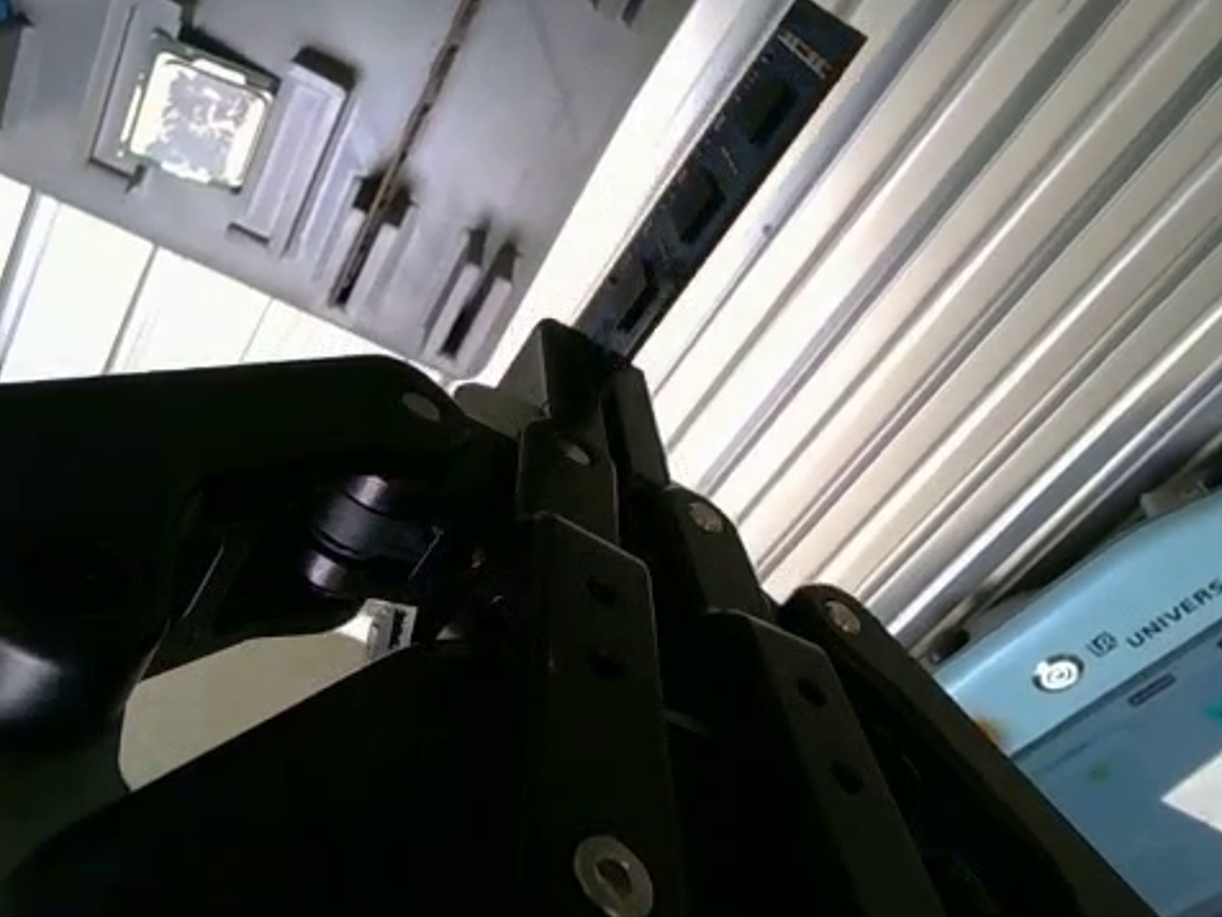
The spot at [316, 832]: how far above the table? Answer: 25.5 centimeters
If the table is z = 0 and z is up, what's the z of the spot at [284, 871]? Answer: 25.9 centimeters
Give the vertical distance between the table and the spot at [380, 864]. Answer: 25.6 centimeters
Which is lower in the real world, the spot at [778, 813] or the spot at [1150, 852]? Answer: The spot at [1150, 852]
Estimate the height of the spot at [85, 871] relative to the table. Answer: 26.3 centimeters
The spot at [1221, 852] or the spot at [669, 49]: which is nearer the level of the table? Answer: The spot at [669, 49]
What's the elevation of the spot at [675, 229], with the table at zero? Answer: 15.9 centimeters
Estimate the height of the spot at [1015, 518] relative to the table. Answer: 0.0 centimeters
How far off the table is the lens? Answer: 29.9 centimeters
